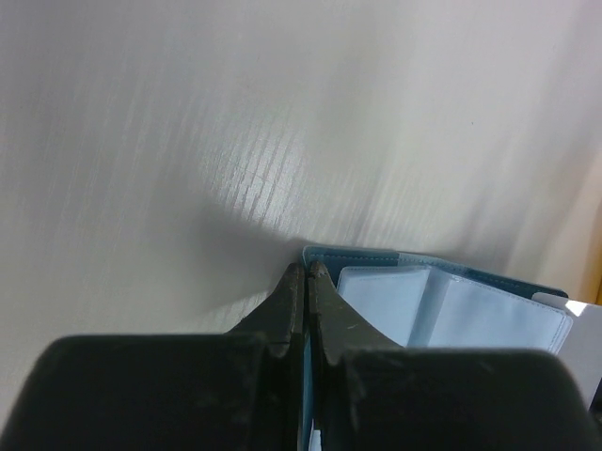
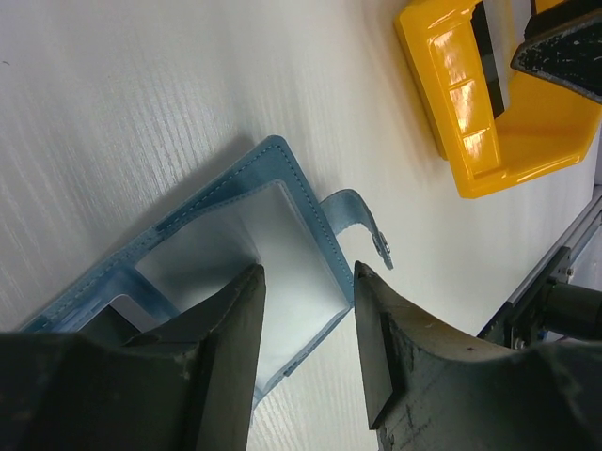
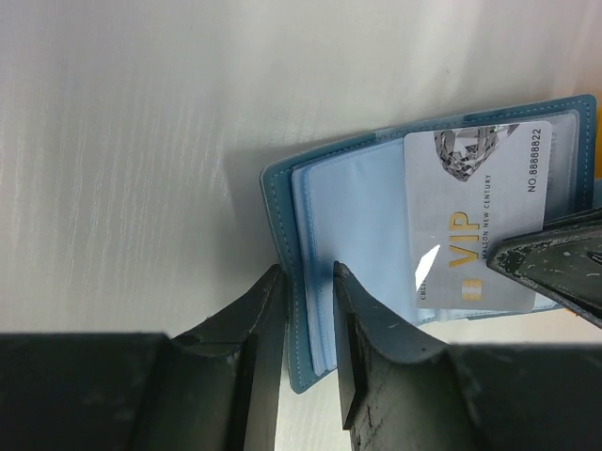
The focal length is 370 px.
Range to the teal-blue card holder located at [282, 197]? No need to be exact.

It's roughly 14 cm from the lens.

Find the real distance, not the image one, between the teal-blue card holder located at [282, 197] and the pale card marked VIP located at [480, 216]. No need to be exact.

The distance is about 9 cm.

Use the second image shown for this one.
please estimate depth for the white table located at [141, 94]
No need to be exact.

Roughly 12 cm from the viewpoint.

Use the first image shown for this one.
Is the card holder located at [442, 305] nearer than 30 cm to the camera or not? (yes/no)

yes

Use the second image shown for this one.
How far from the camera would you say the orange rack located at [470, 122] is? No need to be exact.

Close to 21 cm.

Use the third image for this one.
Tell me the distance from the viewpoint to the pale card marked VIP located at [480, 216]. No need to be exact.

Estimated at 16 cm.

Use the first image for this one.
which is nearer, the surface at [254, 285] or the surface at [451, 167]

The surface at [254, 285] is nearer the lens.

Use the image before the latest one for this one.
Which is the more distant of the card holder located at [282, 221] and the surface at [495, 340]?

It's the surface at [495, 340].

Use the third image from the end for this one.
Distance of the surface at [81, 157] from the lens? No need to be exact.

Around 10 cm.

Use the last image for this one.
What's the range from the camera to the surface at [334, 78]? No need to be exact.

14 cm.

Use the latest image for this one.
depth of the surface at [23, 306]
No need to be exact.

Approximately 12 cm.

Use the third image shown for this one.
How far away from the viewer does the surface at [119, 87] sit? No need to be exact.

11 cm or so.

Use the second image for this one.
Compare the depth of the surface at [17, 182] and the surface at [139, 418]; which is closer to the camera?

The surface at [139, 418] is closer to the camera.

